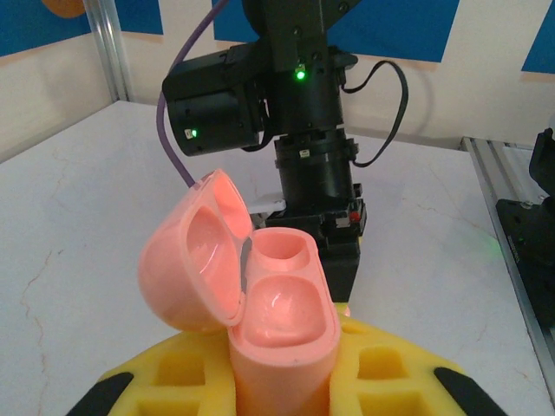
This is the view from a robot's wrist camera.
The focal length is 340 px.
Given point [285, 398] and point [210, 197], the farther one from the lens is point [210, 197].
Between the case at [282, 312] and point [3, 185], the one more in the foreground is the case at [282, 312].
From the viewpoint of this photo, point [277, 94] is 0.247 metres away.
Point [308, 237] lies at roughly 0.101 metres from the camera.
The actual distance between point [513, 33] and the case at [282, 312] is close to 0.655 metres.
The distance from the camera to point [513, 33] exceeds that to point [223, 191] by 0.434 metres.
The distance of point [223, 191] from point [277, 94] is about 0.173 metres.
Point [308, 237] and point [285, 398] are 0.049 metres apart.
